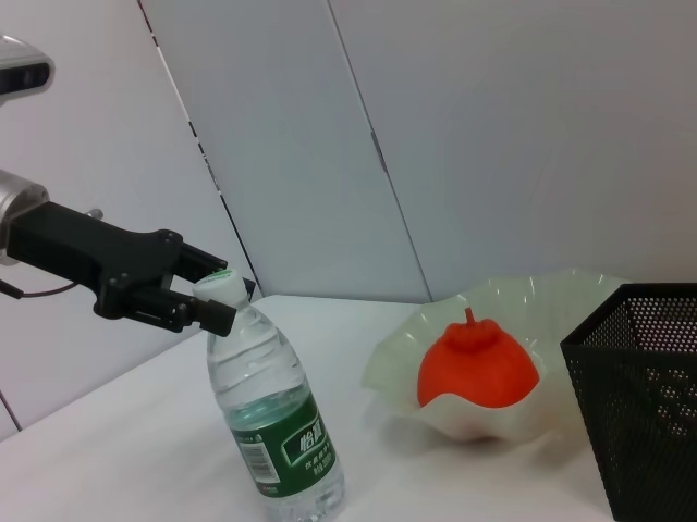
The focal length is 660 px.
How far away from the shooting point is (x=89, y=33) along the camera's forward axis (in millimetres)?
936

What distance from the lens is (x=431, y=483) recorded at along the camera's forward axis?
44.8cm

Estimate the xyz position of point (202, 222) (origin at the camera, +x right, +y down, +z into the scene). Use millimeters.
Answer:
(-243, -64, 1044)

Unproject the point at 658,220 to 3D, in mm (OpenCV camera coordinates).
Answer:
(246, -35, 542)

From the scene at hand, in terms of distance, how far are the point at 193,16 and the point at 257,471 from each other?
26.70 inches

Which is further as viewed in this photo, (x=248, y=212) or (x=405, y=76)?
(x=248, y=212)

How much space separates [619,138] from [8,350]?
0.774 meters

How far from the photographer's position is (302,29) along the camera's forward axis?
74.9 cm

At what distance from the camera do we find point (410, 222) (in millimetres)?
758

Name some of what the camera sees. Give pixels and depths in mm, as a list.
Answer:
- bottle [271,413]: 423 mm

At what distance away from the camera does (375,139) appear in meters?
0.740

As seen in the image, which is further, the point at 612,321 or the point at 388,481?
the point at 388,481

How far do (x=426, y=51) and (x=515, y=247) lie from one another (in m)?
0.210

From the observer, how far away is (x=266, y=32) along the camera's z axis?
797mm

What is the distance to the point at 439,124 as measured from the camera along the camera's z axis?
2.169 ft

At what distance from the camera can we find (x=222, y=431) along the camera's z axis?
0.651 metres

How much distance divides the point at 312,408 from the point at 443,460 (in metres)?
0.104

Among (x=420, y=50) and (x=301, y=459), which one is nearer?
(x=301, y=459)
